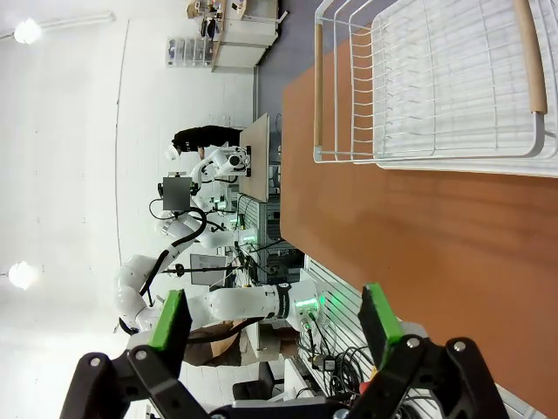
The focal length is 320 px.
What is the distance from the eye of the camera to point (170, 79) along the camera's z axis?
10.460ft

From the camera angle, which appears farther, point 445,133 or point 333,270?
point 333,270

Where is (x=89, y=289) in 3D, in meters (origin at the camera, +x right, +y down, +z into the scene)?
(-2.124, 0.822, 3.020)

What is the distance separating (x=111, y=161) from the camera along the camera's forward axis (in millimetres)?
3042

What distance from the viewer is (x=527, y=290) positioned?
0.933ft

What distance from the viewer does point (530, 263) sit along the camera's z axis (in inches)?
11.16

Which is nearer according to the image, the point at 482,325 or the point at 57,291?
the point at 482,325

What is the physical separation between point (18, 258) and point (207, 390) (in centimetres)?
260.0

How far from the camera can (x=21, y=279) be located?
2720 millimetres

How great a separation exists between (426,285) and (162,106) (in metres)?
3.385

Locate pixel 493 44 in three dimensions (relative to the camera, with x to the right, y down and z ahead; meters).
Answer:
(0.280, -0.224, 0.302)

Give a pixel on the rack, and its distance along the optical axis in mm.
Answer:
(436, 78), 421 mm

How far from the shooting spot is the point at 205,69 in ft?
10.918

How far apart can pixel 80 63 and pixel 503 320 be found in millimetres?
4030

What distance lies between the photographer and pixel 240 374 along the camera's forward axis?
3014 millimetres

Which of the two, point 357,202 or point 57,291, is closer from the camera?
point 357,202

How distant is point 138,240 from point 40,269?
1272 mm

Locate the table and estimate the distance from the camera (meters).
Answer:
(418, 253), 0.493 meters

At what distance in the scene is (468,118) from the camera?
0.370 m
